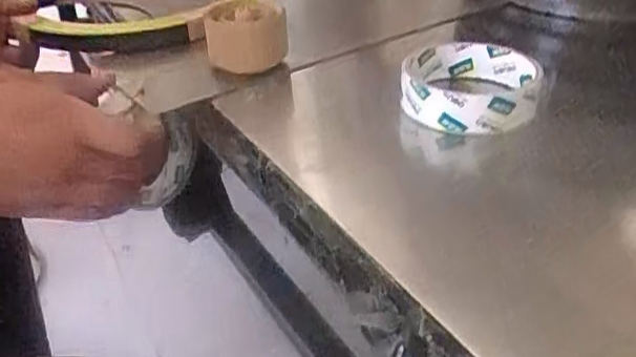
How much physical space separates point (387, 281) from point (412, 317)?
20 millimetres

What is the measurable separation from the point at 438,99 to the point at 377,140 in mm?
307

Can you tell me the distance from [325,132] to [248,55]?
12.7 centimetres

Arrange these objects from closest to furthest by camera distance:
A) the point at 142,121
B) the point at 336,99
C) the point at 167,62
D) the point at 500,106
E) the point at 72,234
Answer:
the point at 500,106 < the point at 142,121 < the point at 167,62 < the point at 336,99 < the point at 72,234

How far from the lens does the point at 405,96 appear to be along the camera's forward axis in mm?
403

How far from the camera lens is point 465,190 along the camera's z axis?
0.44 metres

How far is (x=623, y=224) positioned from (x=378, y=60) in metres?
0.32

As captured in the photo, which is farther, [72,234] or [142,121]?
[72,234]

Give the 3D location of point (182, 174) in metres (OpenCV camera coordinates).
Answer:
(-0.112, -0.003, 0.533)

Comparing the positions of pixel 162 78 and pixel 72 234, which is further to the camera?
pixel 72 234

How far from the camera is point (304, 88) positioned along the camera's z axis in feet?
1.71

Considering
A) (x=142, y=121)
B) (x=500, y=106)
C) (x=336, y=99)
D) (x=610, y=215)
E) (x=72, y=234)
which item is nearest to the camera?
(x=500, y=106)

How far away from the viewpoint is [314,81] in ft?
1.69

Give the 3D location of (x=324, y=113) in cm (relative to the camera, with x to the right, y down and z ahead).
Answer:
(0.6, -5.9, 59.5)

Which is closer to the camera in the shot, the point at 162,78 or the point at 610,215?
the point at 162,78

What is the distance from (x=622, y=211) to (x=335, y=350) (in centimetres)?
36.8

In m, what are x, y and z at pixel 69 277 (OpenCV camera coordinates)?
(-0.360, 0.144, 0.937)

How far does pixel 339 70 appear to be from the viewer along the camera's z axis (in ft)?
1.74

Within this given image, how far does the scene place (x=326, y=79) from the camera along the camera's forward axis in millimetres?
526

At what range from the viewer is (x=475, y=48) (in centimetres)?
42.8

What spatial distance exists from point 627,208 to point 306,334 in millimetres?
394

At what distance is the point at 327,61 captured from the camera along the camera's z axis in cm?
49.8

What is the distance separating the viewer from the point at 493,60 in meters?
0.43
